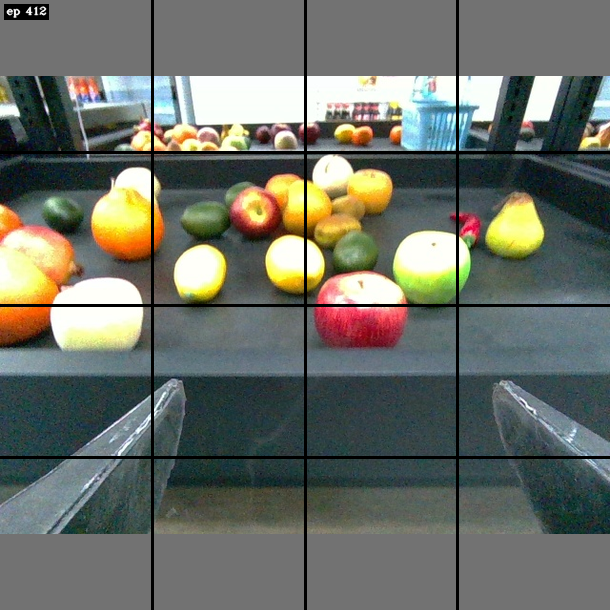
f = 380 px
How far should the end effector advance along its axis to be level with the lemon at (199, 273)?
Roughly 32.5 cm.
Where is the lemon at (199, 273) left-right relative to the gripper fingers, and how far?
Left: 13.1 cm.
